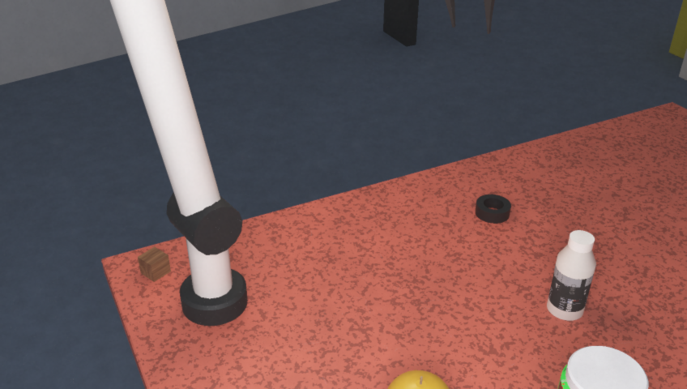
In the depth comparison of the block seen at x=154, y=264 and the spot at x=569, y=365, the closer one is the spot at x=569, y=365.
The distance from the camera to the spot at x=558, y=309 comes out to 931 mm.
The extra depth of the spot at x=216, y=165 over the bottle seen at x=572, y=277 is 1650 mm.
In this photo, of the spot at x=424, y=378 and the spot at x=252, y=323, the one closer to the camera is the spot at x=424, y=378.
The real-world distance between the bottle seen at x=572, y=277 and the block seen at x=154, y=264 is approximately 556 mm.
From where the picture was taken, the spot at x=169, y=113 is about 751 mm away.
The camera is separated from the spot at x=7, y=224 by 2240 mm.
